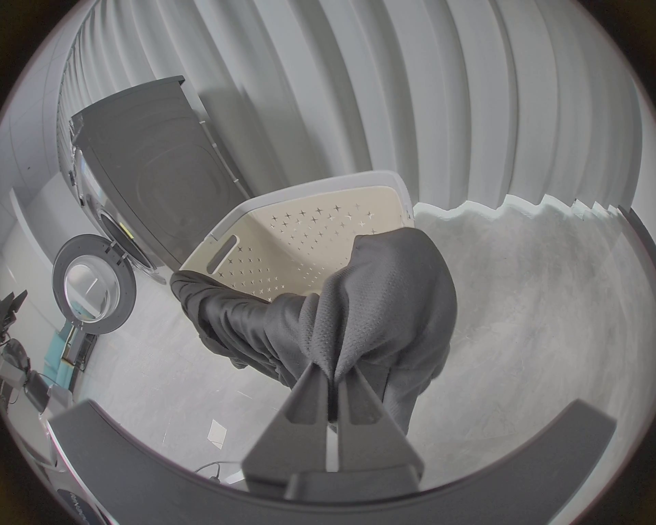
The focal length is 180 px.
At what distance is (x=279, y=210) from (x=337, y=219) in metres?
0.137

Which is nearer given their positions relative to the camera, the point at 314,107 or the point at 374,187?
the point at 374,187

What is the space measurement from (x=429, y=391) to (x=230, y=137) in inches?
41.17

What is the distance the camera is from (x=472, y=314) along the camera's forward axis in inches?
14.71

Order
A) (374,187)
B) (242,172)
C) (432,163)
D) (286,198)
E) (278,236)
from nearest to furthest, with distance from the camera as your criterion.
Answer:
(374,187) < (286,198) < (278,236) < (432,163) < (242,172)

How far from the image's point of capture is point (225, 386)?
448mm

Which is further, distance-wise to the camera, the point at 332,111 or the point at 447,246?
the point at 447,246

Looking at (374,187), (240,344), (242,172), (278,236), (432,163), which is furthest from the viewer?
(242,172)

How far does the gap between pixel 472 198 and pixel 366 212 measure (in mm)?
613

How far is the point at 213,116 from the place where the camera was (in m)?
0.501

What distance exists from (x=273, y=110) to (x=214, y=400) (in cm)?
102.3

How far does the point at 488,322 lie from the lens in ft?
1.115

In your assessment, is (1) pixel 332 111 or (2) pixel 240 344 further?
(1) pixel 332 111

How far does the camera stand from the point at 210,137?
0.471m

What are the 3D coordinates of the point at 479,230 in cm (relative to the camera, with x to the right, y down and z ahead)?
(57.1, -12.1, 54.0)

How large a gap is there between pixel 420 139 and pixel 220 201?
734mm

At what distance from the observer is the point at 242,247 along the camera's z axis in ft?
1.336

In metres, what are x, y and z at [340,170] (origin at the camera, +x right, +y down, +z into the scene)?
(0.044, -0.360, 0.652)

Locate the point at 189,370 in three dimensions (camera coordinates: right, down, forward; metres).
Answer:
(-0.560, 0.435, 0.525)

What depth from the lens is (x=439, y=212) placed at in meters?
0.657

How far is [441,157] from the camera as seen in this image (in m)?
0.500

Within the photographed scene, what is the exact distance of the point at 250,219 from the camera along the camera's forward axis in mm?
410

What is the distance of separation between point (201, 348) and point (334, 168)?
3.002ft
